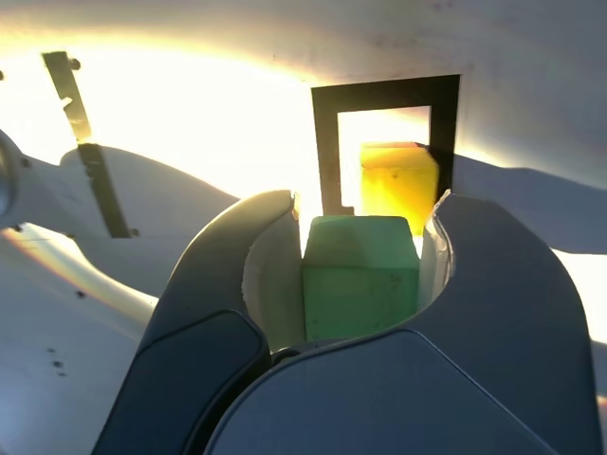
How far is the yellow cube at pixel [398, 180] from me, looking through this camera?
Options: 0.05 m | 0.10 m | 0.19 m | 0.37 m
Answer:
0.19 m
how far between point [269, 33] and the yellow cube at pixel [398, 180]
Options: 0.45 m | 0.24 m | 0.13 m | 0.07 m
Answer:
0.13 m
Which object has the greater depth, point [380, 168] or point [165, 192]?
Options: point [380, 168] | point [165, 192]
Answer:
point [165, 192]
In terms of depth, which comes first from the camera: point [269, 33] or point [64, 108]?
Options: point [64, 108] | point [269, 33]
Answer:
point [269, 33]
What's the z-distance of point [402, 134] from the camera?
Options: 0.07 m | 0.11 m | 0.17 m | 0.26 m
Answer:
0.26 m
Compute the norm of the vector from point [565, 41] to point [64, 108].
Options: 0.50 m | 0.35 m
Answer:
0.35 m
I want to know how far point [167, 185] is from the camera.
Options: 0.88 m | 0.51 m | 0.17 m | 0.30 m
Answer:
0.30 m
